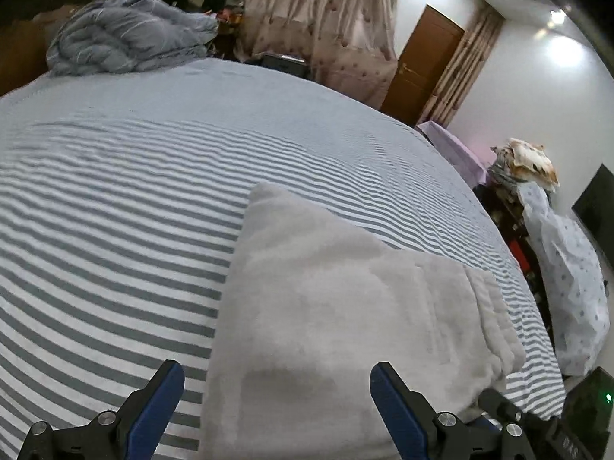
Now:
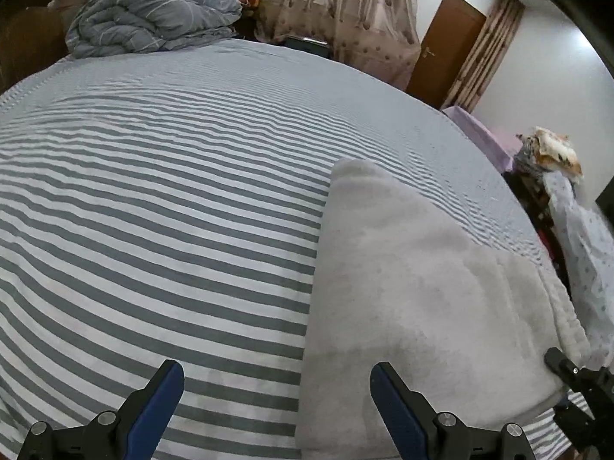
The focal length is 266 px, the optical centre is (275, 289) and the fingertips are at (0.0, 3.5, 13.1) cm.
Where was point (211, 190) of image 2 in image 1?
[147, 222]
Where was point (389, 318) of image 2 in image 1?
[266, 338]
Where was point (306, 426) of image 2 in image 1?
[209, 442]
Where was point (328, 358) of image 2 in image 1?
[221, 379]
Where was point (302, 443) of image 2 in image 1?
[207, 458]
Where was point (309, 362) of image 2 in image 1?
[209, 382]
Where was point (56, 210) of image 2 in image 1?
[17, 240]
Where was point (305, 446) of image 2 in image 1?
out of view
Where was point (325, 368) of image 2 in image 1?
[220, 388]
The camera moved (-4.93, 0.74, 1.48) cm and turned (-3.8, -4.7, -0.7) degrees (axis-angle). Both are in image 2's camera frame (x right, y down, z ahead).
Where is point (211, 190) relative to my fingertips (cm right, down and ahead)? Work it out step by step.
Same point in image 1: (147, 222)
Lens distortion: too large to triangulate
Depth by eye ≈ 22.8 cm
Right of the camera ≈ -5.8 cm
Down from the camera ≈ -9.2 cm
Offset = (right, down, depth) - fingertips = (-5.8, -9.2, 22.8) - (0.0, 3.5, 13.1) = (-5.8, -12.7, 9.7) cm
If I closed now, would that point be between the fingertips? no
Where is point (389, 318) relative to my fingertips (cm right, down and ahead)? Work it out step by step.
Same point in image 1: (266, 338)
Lens distortion: too large to triangulate
Depth by eye ≈ 15.3 cm
Right of the camera ≈ 7.1 cm
Down from the camera ≈ 1.8 cm
Offset = (right, down, depth) - fingertips = (7.1, 1.8, 15.3) - (0.0, 3.5, 13.1) = (7.1, -1.7, 2.2) cm
If I closed now, would that point be between the fingertips? no
